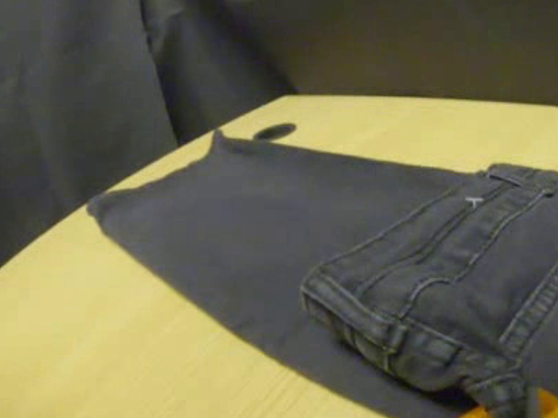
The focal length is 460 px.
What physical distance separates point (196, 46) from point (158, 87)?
127 millimetres

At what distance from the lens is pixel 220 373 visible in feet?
0.718

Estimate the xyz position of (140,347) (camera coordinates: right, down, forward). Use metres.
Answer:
(-0.095, 0.089, 0.262)

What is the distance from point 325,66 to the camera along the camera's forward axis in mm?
633

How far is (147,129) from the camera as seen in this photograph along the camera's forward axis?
3.004 ft

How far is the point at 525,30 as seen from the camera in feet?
1.217

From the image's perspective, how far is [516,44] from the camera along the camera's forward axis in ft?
1.274

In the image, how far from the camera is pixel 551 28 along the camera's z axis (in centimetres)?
34.7

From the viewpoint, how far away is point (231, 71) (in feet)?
2.729

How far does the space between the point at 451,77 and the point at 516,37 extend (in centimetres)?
10.7

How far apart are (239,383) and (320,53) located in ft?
1.780

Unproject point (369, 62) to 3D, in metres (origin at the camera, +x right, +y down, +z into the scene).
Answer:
(0.106, -0.219, 0.566)

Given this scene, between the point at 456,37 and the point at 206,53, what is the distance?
530 mm

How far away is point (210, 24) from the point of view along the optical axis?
2.594 feet

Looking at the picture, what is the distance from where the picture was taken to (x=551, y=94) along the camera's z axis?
39.2 cm

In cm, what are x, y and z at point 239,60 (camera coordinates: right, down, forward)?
(-9.7, -30.0, 81.0)
